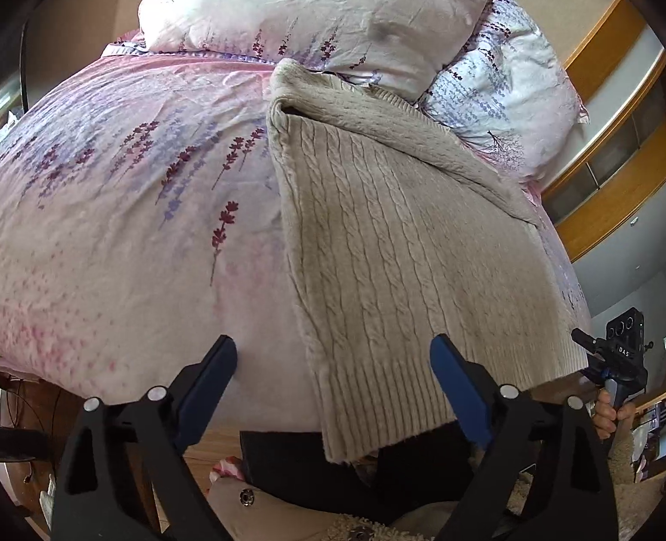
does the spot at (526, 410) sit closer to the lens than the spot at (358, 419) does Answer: Yes
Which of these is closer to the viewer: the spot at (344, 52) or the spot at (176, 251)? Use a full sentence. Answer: From the camera's viewpoint, the closer of the spot at (344, 52) and the spot at (176, 251) is the spot at (176, 251).
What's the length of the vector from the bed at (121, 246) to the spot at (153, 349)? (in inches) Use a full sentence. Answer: Taking depth into account, the bed at (121, 246) and the spot at (153, 349) are 2.5 inches apart.
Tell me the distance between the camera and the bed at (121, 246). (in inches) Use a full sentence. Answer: The z-distance from the camera to the bed at (121, 246) is 4.5 inches.
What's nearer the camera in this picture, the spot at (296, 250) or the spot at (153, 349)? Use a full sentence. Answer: Of the spot at (153, 349) and the spot at (296, 250), the one nearer the lens is the spot at (153, 349).
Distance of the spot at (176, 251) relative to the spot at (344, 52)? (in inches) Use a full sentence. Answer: A straight line from the spot at (344, 52) to the spot at (176, 251) would be 14.6 inches long.
